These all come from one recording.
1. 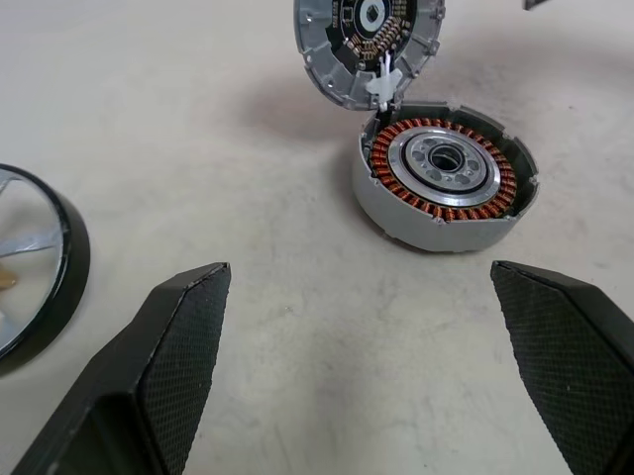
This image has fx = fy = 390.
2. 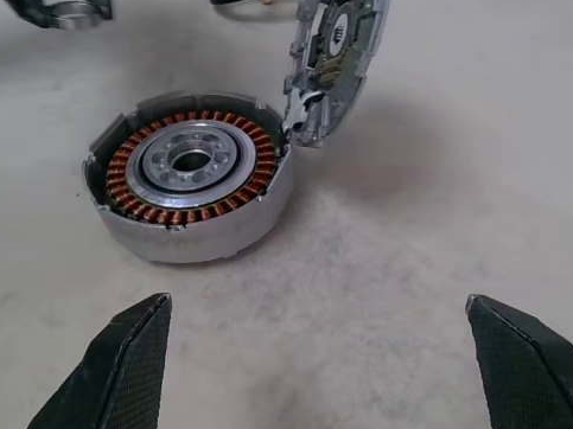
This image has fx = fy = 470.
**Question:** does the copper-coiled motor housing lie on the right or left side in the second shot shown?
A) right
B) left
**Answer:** B) left

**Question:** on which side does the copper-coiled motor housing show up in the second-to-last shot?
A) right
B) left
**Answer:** A) right

